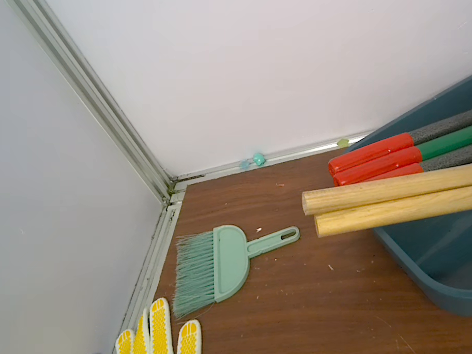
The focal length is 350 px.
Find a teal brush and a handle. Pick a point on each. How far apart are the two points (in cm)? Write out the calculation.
Teal brush: pixel (214, 254), depth ~ 50.6 cm
Handle: pixel (287, 236), depth ~ 49.7 cm
Offset in the image plane ~ 10.7 cm
Depth offset = 50.6 - 49.7 = 0.9 cm
Straight-line distance = sqrt(offset in the image plane**2 + depth offset**2) = sqrt(10.7**2 + 0.9**2) = 10.7 cm
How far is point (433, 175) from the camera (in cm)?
36.8
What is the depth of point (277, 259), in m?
0.475
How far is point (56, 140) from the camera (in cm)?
48.4
